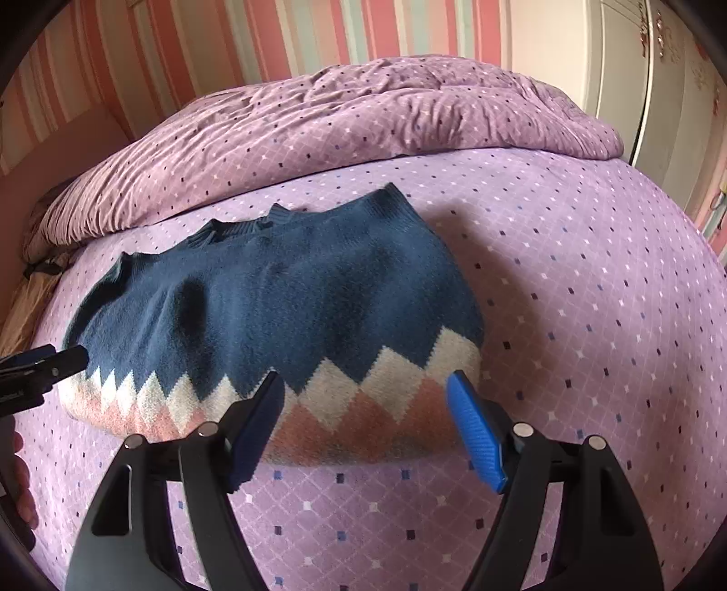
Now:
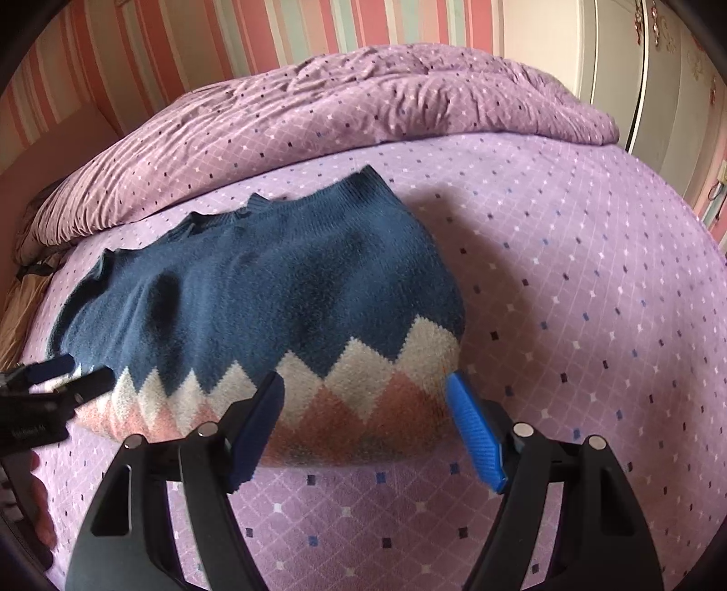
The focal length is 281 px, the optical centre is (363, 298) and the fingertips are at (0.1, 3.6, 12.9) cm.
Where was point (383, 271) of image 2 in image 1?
[410, 286]
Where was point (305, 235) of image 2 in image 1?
[332, 248]
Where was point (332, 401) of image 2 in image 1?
[369, 404]
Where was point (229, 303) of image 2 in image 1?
[263, 312]
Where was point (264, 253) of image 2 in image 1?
[293, 264]
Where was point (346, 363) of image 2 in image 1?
[380, 369]
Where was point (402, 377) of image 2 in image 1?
[431, 382]
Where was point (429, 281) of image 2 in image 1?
[452, 296]
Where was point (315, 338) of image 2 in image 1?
[349, 346]
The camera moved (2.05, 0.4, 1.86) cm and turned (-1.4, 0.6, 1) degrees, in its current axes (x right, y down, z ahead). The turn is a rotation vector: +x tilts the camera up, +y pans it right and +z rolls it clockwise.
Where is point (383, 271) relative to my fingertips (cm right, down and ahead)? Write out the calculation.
Match in image 1: (410, 286)
Lens distortion: small
Without the rotation = (410, 286) rotated by (1.4, -0.6, -1) degrees = (407, 278)
Disparity in x = 407 − 383 = 24 px
Pixels from centre = 407 − 363 = 44 px
Depth = (focal length × move right − pixels from centre × move ahead) / disparity = (281 × 2.05 − 44 × 1.86) / 24 = (576.05 − 81.84) / 24 = 494.21 / 24 = 20.6 cm
Right of the camera = (x − centre x) × depth / focal length = (383 − 363) × 20.6 / 281 = 1.5 cm
Down from the camera = (y − centre y) × depth / focal length = (271 − 298) × 20.6 / 281 = -2.0 cm
From the fingertips = (right, down, depth) − fingertips = (1.5, -2.0, 20.6) − (0.1, 3.6, 12.9) = (1.4, -5.6, 7.7) cm
Between the fingers? no
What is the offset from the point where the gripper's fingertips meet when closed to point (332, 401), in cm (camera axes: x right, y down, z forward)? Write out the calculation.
Match in image 1: (369, 404)
Lens distortion: small
Without the rotation = (369, 404) rotated by (1.4, -0.6, -1) degrees = (368, 396)
Disparity in x = 368 − 332 = 36 px
Pixels from centre = 368 − 363 = 5 px
Depth = (focal length × move right − pixels from centre × move ahead) / disparity = (281 × 2.05 − 5 × 1.86) / 36 = (576.05 − 9.3) / 36 = 566.75 / 36 = 15.7 cm
Right of the camera ≈ -1.8 cm
Down from the camera ≈ 6.1 cm
From the fingertips = (right, down, depth) − fingertips = (-1.8, 6.1, 15.7) − (0.1, 3.6, 12.9) = (-1.9, 2.5, 2.8) cm
Between the fingers? no
